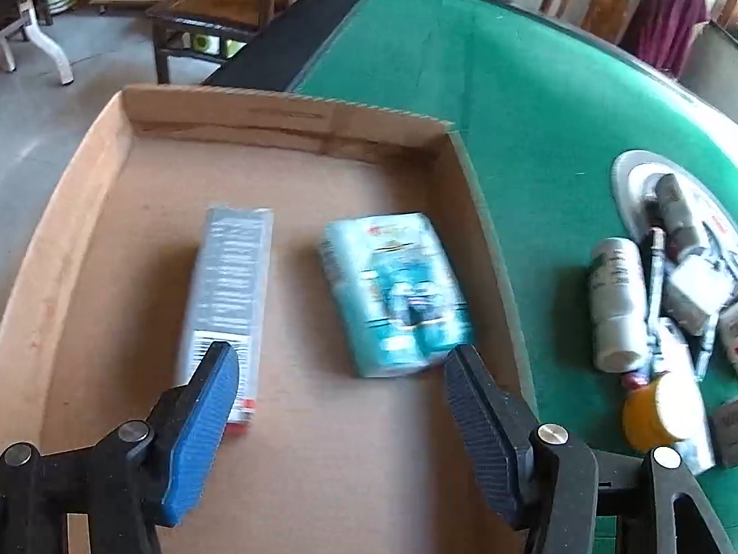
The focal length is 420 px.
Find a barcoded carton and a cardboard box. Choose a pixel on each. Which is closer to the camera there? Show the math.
Barcoded carton: at (227, 297), depth ≈ 15.5 cm
Cardboard box: at (343, 551), depth ≈ 13.3 cm
Comparison: 13.3 < 15.5
Closer: cardboard box
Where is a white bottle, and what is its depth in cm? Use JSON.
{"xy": [617, 288], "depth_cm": 19.9}
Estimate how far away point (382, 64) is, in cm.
35.4
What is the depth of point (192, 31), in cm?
96.0
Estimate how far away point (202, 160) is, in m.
0.23
